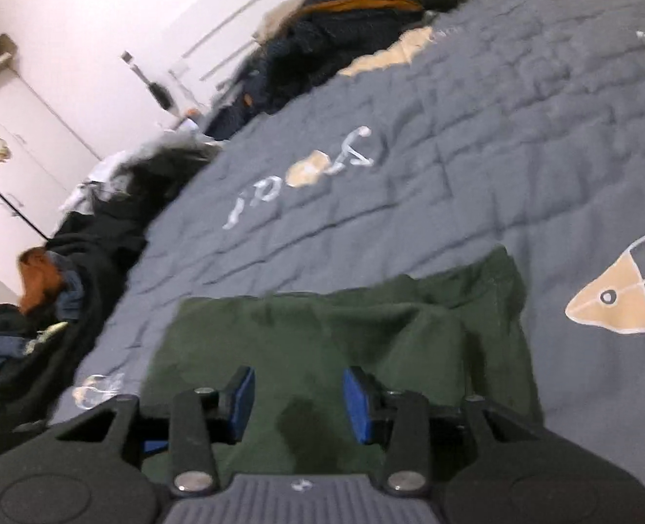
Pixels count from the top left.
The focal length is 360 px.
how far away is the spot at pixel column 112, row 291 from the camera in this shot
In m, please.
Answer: Maybe 0.500 meters.
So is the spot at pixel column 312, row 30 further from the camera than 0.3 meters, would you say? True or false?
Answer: True
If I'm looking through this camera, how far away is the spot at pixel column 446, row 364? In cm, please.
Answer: Somewhere near 12.8 centimeters.
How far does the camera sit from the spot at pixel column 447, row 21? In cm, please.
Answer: Around 55.9 centimeters.
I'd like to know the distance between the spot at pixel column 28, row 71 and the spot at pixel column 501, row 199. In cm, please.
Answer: Best guess: 285.1 centimeters.
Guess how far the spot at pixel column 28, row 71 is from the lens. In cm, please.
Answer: Roughly 161.5 centimeters.
